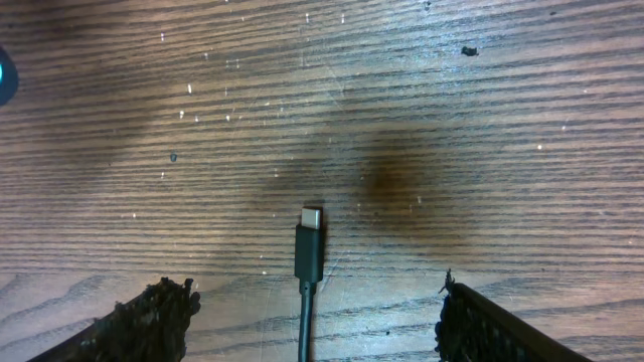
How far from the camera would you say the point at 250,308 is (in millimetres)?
139

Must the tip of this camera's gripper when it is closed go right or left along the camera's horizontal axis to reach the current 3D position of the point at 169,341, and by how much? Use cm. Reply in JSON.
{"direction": "left", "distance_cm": 3.8}

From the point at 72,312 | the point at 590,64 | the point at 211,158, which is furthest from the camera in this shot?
the point at 72,312

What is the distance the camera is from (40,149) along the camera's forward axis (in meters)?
0.148

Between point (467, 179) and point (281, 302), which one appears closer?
point (467, 179)

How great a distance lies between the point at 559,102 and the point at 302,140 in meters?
0.088

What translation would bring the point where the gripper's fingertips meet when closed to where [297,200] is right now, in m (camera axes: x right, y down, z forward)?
(-0.008, -0.027, 0.033)

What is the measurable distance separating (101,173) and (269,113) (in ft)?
0.272

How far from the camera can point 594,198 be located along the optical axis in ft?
0.354

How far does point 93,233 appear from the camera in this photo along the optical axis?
14.9cm

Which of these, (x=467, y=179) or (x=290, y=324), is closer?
(x=467, y=179)

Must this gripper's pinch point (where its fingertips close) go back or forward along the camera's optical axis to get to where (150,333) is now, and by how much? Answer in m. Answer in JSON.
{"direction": "back", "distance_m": 0.022}

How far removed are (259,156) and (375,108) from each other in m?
0.048

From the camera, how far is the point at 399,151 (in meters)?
0.118

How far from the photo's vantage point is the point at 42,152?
0.486ft

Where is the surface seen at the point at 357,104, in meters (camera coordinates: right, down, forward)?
(0.014, -0.027, 0.118)

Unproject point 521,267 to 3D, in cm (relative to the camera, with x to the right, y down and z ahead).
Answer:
(7.2, 3.2, 11.6)

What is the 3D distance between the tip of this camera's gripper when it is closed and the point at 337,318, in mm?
44

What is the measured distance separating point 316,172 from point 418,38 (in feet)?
0.194

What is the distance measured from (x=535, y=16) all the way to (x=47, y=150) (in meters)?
0.202

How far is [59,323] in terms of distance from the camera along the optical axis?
161 mm

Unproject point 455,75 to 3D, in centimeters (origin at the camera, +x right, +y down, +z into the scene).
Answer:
(4.6, -3.5, 11.1)

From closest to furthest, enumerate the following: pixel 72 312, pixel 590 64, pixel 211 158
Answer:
pixel 590 64 → pixel 211 158 → pixel 72 312

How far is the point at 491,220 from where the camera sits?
115mm

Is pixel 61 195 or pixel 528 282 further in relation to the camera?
pixel 61 195

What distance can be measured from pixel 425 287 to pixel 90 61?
0.541ft

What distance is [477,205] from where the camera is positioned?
11.6cm
